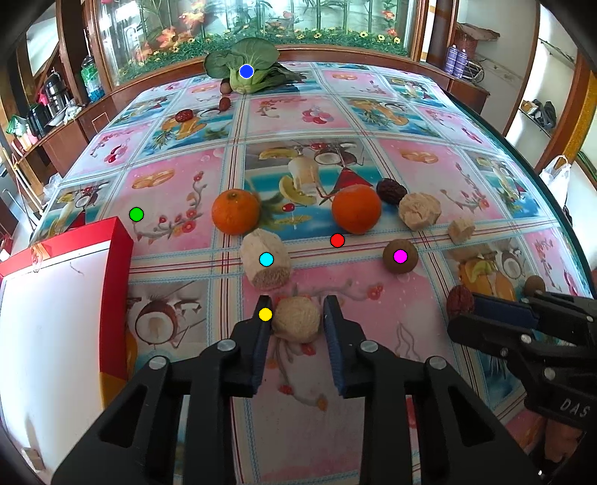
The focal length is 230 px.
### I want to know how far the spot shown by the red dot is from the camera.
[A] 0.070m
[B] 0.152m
[B] 0.152m

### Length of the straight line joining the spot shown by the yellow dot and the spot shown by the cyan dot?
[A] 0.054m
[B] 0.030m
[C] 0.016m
[B] 0.030m

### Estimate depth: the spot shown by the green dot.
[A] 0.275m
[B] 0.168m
[B] 0.168m

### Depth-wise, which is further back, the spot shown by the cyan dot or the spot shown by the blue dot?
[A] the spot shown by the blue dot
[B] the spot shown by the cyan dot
[A] the spot shown by the blue dot

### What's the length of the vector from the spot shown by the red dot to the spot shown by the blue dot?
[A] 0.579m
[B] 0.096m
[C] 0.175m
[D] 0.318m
[D] 0.318m

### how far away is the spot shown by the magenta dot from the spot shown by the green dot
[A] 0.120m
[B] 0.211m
[B] 0.211m

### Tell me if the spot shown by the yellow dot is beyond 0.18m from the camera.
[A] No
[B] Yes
[A] No

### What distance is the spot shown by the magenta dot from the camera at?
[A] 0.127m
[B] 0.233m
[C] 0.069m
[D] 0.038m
[A] 0.127m

